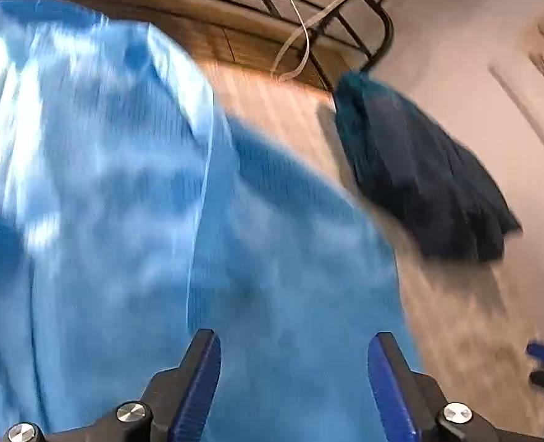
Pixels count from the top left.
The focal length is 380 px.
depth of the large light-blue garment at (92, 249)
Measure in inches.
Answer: 9.4 in
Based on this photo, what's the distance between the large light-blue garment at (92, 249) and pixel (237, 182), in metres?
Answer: 0.143 m
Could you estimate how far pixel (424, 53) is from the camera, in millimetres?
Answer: 1338 mm
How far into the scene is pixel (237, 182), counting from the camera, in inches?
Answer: 13.2 in
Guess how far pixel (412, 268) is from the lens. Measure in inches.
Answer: 17.0 in
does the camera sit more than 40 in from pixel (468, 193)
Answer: no
